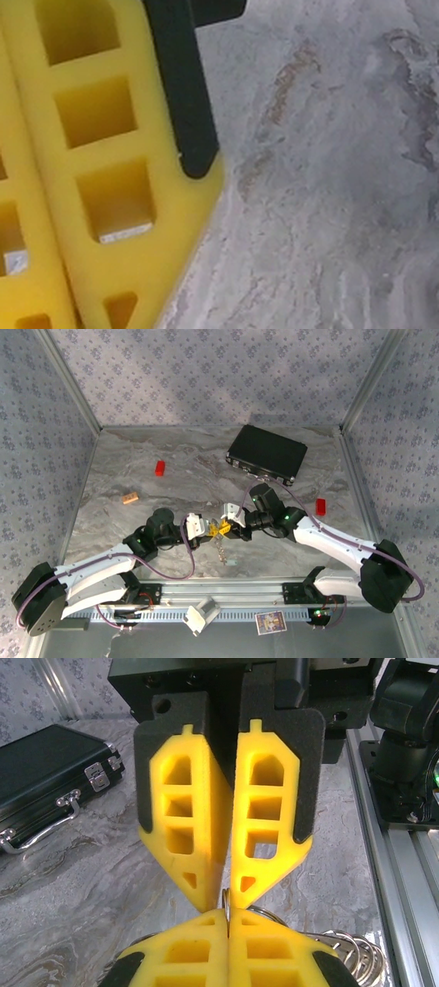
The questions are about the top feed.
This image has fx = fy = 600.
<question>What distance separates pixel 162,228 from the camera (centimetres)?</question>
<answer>~8.6 cm</answer>
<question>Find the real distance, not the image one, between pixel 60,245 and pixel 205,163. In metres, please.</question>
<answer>~0.024 m</answer>
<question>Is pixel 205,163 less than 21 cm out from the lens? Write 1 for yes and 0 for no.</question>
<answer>1</answer>
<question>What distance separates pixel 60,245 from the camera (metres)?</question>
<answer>~0.083 m</answer>
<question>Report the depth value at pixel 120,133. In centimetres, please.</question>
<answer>~9.2 cm</answer>
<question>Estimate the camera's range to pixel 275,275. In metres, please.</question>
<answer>~0.282 m</answer>
